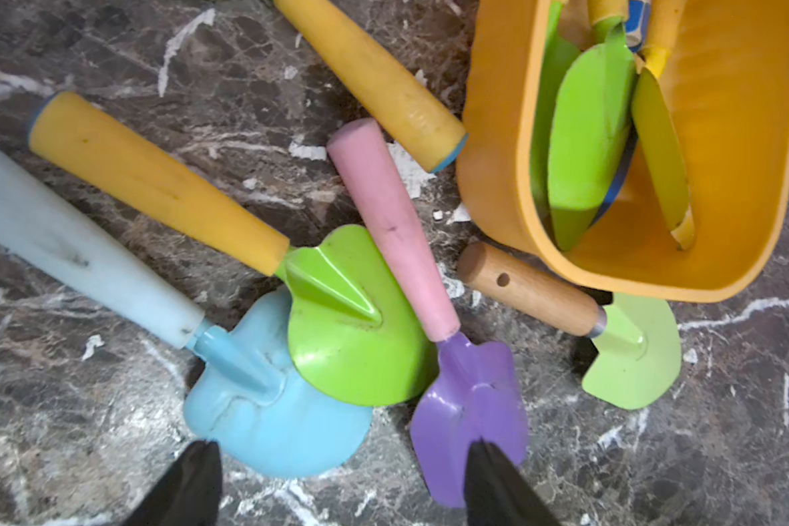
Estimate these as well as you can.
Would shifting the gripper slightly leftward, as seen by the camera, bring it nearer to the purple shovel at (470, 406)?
No.
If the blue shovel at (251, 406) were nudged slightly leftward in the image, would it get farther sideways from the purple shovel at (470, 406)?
Yes.
